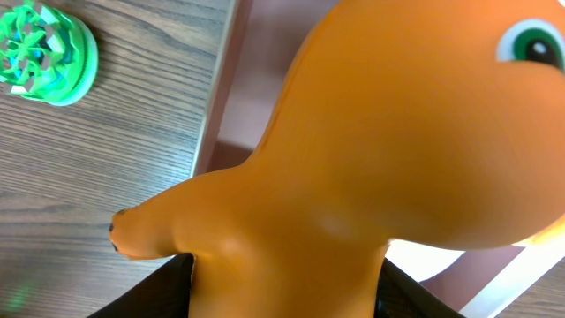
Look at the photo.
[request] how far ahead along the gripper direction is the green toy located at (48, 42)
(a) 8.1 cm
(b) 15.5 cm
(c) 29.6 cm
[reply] (a)
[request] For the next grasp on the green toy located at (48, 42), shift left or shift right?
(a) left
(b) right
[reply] (a)
